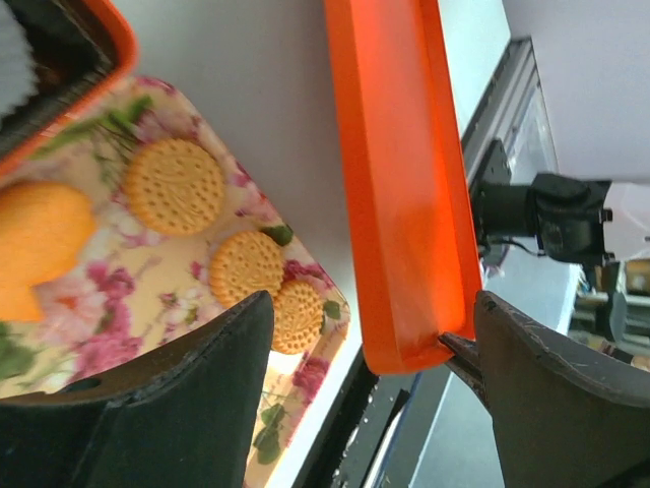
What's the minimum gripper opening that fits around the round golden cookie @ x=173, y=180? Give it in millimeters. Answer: 47
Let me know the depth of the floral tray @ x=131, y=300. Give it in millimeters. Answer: 207
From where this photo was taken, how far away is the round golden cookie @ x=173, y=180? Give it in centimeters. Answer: 21.1
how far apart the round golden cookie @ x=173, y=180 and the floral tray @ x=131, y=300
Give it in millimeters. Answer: 61
